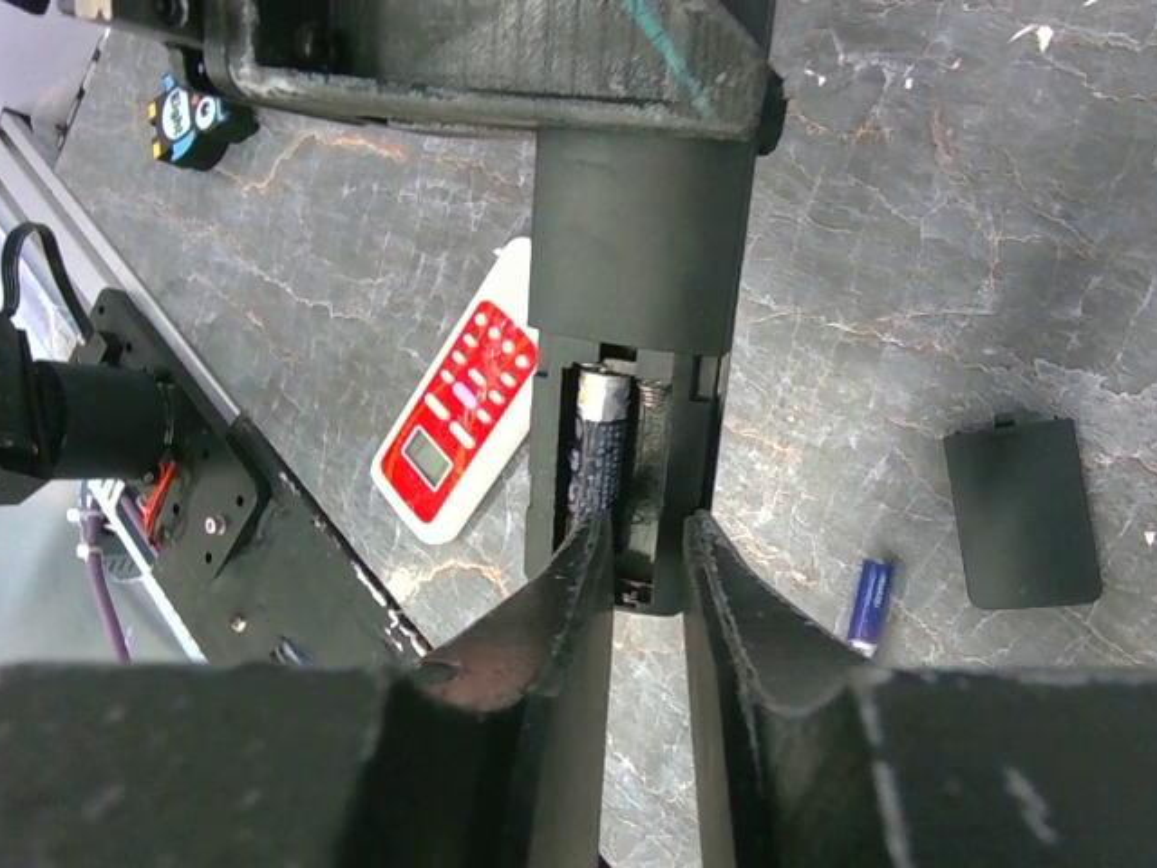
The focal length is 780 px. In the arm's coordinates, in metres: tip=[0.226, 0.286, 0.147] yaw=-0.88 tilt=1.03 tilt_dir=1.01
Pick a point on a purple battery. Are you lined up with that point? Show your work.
Purple battery: pixel (870, 604)
Going straight down, the gripper lands at: (654, 523)
Error right in the picture ≈ 0.013 m
Error up in the picture ≈ -0.031 m
Picture right, in the arm's axes = (cos(yaw), sin(yaw)) = (cos(-0.88), sin(-0.88)) = (0.637, -0.771)
Picture up, in the arm's axes = (-sin(yaw), cos(yaw)) = (0.771, 0.637)
Move = error right × picture right + error up × picture up = 0.013 × (0.637, -0.771) + (-0.031) × (0.771, 0.637) = (-0.016, -0.030) m
New position = tip + move = (0.226, 0.286) + (-0.016, -0.030) = (0.210, 0.256) m
Length of the move = √((-0.016)² + (-0.030)²) = 0.034 m
Lined up (within 0.02 m)? 0.034 ≥ 0.02, so no
